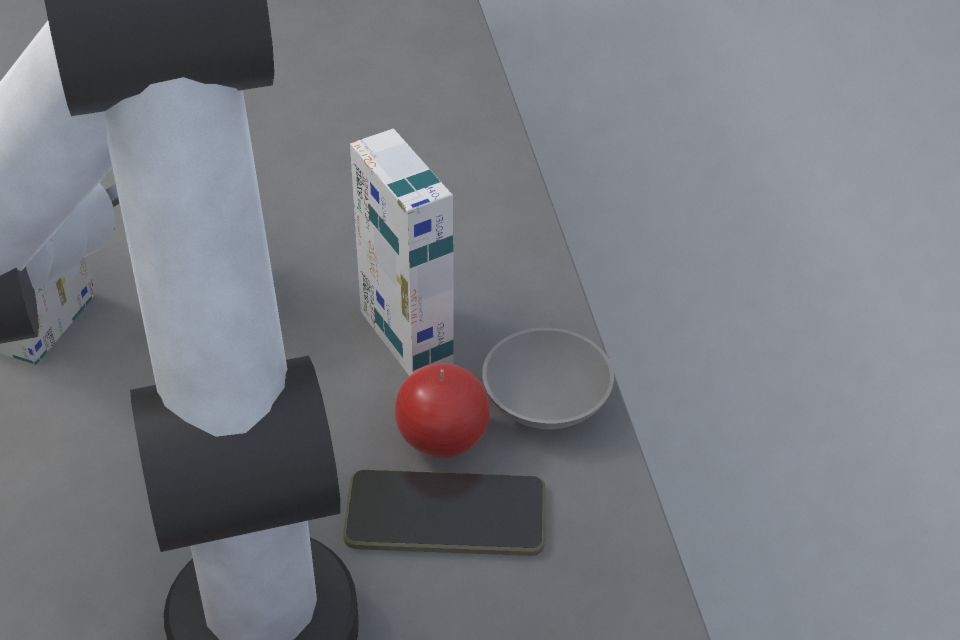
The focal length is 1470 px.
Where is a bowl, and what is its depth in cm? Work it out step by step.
Location: (547, 377)
Endpoints: (483, 378), (613, 378)
Size in the image = 613 − 483 = 130 px
Actual size ≈ 10.1 cm
Depth = focal length × actual size ÷ size in the image = 1470 × 10.1 ÷ 130 = 114.2 cm
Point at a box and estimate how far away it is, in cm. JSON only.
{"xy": [404, 250], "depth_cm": 108.3}
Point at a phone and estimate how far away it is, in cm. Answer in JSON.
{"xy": [445, 512], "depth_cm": 106.9}
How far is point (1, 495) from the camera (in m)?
1.087
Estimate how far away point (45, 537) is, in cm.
106.0
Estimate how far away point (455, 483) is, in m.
1.089
